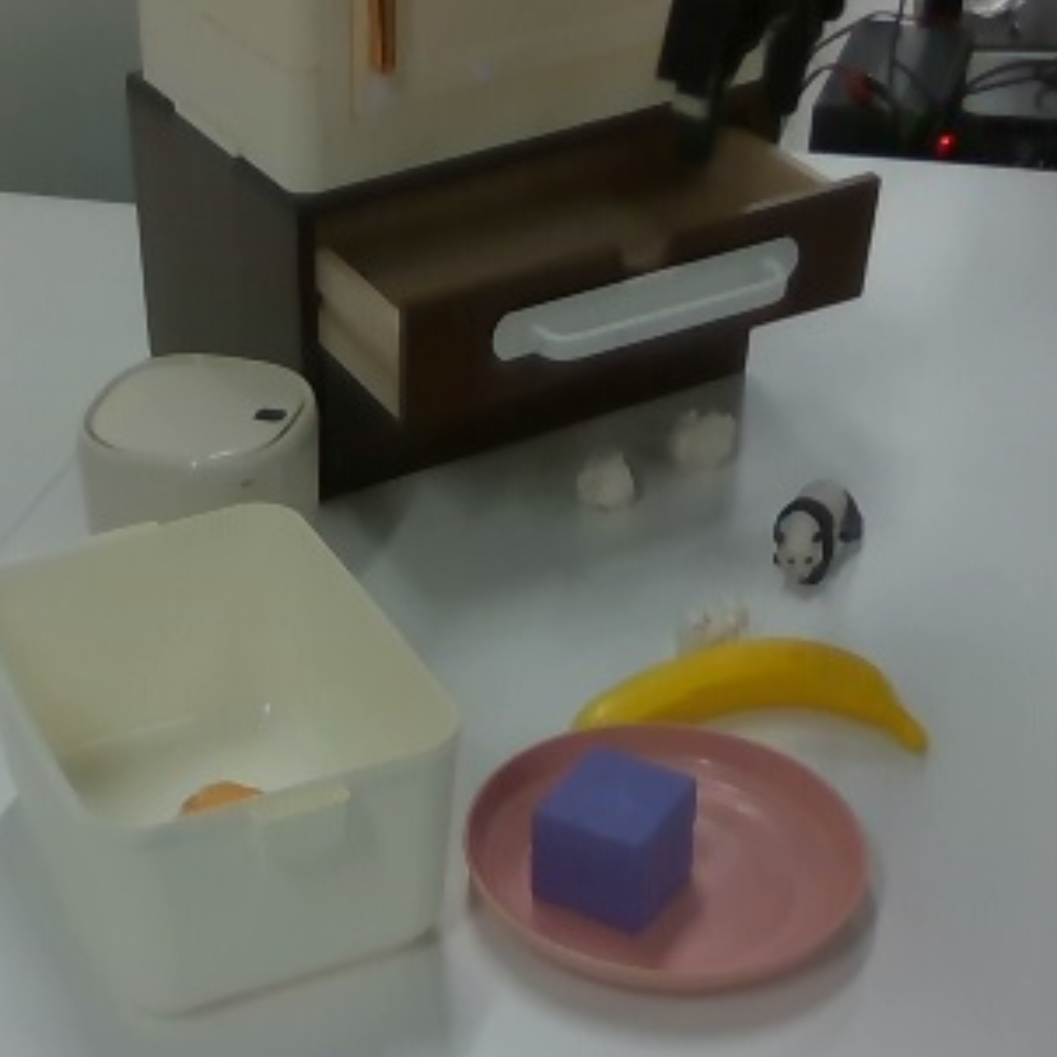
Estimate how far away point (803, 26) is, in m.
1.112
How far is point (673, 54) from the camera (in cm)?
104.0
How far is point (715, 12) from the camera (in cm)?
101.5
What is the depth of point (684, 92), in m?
1.060
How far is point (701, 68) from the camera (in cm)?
102.9
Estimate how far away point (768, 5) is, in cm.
104.0
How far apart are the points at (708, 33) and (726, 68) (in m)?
0.031
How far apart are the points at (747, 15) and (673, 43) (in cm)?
4.7
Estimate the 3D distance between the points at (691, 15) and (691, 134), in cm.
6.5
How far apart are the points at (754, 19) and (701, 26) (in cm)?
3.8
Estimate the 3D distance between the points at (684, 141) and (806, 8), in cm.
9.8
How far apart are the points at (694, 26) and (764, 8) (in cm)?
4.4
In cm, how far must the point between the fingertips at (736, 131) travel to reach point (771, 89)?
4.5
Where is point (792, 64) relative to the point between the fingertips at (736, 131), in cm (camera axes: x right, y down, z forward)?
3.2, -3.8, 1.0
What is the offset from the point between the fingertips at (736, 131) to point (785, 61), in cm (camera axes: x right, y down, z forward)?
2.9, -4.0, 1.1
